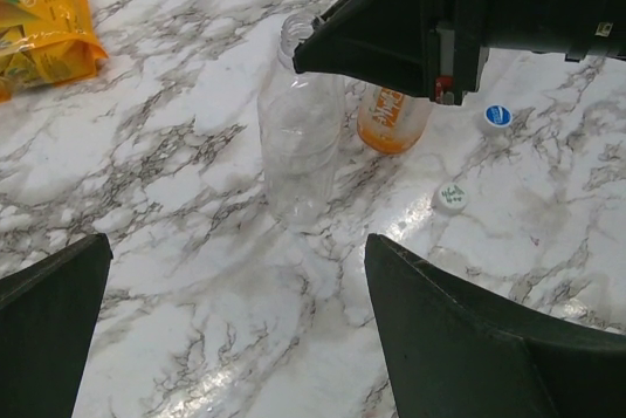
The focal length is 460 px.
Query: The white cap at (x=451, y=199) would end up on which side, right or left, if the picture were turned through 180°?
A. left
B. right
Result: A.
Query: If the snack packet at (x=6, y=41) and the white cap at (x=451, y=199) were packed in a box in reverse order from how the photo shows them, which side would the white cap at (x=451, y=199) be on, right or left?
A. left
B. right
Result: A.
Query: Which way would a fan aimed from the snack packet at (x=6, y=41) at the orange bottle at (x=393, y=118) push the air, right or left as seen by the camera?
A. left
B. right
Result: B.
